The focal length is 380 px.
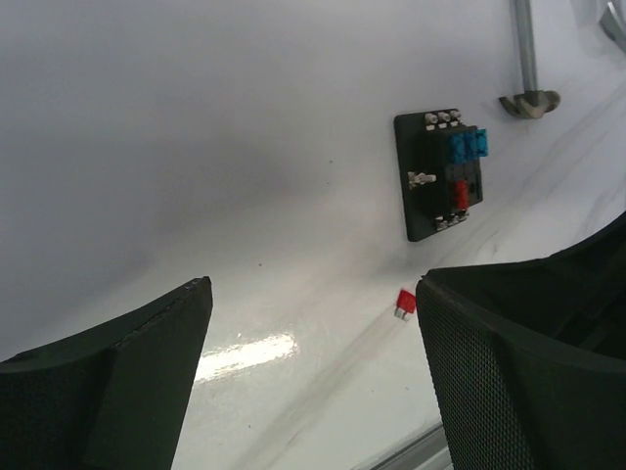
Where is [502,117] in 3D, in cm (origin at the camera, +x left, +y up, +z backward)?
(-16.6, 10.4, -33.3)

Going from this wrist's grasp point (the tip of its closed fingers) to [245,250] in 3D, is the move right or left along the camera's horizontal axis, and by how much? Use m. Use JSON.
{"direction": "left", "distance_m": 0.027}

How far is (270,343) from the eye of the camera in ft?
0.661

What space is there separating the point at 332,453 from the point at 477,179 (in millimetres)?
211

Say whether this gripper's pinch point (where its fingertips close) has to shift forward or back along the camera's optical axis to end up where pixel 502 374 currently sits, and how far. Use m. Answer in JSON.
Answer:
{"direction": "back", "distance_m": 0.070}

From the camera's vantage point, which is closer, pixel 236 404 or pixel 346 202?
pixel 236 404

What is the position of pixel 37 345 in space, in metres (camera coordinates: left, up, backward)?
(0.101, -0.040, -0.139)

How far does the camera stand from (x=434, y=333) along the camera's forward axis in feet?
0.412

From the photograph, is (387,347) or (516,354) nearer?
(516,354)

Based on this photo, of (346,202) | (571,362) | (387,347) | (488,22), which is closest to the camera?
(571,362)

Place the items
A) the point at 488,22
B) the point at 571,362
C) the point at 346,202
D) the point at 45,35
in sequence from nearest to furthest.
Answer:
the point at 571,362, the point at 45,35, the point at 346,202, the point at 488,22

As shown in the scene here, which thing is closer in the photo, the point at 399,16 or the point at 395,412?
the point at 399,16

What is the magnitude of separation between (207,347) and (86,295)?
2.29 inches

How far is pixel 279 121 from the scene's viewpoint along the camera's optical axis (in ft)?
0.641

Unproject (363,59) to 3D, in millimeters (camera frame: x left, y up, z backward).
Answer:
(-30, 106, -227)

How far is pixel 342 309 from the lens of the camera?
0.232m

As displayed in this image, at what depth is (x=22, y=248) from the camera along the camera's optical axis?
0.441ft

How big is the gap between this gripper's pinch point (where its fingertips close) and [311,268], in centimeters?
6.5

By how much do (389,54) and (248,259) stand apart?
15.8 centimetres

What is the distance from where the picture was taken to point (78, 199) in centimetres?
14.4

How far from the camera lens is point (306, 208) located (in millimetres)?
210

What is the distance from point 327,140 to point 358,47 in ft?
0.200

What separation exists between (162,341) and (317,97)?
6.04 inches

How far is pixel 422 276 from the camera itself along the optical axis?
0.277 meters

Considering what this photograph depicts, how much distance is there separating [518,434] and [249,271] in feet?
0.458

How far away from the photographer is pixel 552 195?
1.352 feet

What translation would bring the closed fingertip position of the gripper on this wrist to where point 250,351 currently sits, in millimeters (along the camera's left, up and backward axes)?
(25, -40, -45)
